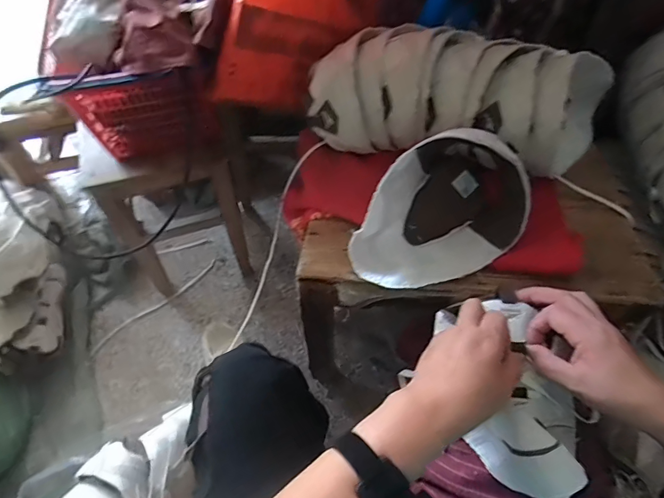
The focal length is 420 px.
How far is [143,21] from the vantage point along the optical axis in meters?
0.506

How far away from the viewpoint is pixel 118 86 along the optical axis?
0.542 metres

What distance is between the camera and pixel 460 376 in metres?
0.345

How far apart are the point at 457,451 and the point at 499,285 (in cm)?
18.4

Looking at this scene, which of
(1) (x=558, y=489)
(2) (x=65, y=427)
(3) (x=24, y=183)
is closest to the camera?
(1) (x=558, y=489)

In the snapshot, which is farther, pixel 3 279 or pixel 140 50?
pixel 3 279

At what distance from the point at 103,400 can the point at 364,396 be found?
0.548m

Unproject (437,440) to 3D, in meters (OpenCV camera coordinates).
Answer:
(0.081, 0.147, 0.323)

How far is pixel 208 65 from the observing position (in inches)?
20.78

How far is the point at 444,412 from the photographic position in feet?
1.088

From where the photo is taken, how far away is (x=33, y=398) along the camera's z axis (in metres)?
0.863

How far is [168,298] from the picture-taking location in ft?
3.209

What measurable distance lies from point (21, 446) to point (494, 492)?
2.892 feet

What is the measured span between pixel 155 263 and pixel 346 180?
574mm

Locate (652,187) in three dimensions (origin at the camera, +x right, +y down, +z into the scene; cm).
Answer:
(43.8, -8.4, 57.4)

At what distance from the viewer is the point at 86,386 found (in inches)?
35.09

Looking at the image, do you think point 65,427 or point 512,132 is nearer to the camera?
point 512,132

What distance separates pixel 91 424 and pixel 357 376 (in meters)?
0.551

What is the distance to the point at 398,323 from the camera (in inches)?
29.16

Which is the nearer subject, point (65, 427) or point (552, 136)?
point (552, 136)

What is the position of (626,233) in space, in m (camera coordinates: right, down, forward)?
(0.377, -0.020, 0.538)

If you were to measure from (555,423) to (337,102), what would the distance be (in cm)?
43.0

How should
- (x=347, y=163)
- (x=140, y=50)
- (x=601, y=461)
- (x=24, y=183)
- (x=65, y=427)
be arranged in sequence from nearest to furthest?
(x=140, y=50) < (x=347, y=163) < (x=601, y=461) < (x=65, y=427) < (x=24, y=183)
